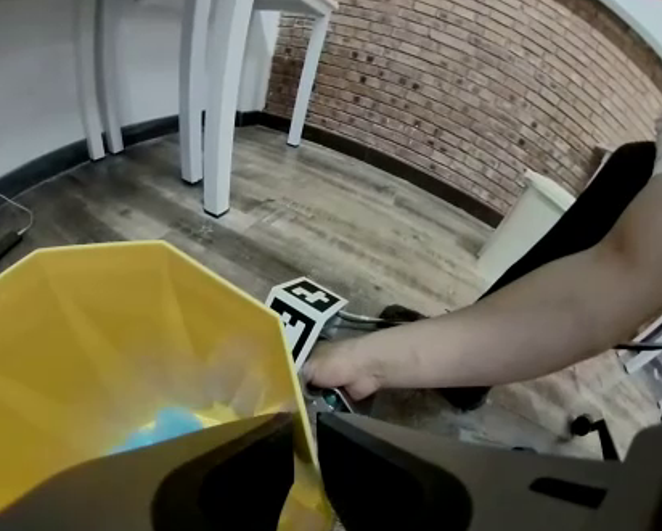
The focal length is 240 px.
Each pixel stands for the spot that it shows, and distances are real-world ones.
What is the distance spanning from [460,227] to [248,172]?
3.298 ft

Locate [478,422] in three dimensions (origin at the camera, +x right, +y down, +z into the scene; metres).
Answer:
(0.317, 0.314, 0.407)

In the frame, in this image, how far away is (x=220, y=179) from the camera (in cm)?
58.0

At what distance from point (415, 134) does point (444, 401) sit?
134.0cm

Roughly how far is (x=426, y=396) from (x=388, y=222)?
2.101 ft

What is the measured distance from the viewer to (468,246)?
3.330 ft

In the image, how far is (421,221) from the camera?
1.033 metres

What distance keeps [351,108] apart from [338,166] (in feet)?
1.350

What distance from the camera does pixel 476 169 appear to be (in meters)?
1.254

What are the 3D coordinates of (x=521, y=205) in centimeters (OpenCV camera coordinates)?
(66.4, -22.6, 74.7)

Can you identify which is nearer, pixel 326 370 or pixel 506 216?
pixel 326 370

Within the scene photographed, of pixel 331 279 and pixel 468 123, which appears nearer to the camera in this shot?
pixel 331 279

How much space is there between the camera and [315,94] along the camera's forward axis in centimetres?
133.1

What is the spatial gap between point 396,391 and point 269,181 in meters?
0.825

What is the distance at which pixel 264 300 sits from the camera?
47.5cm

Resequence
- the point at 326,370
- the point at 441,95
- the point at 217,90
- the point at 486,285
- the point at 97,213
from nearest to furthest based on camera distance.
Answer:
the point at 326,370, the point at 217,90, the point at 97,213, the point at 486,285, the point at 441,95

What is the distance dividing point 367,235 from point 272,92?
128.4cm

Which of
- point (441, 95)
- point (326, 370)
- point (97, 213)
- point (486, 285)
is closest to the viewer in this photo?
point (326, 370)

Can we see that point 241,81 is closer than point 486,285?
No

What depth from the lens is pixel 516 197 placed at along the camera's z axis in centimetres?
123.6

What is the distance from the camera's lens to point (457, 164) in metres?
1.282

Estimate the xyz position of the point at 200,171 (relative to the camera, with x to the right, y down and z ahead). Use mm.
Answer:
(-435, -333, 742)

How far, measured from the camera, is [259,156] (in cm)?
106.9
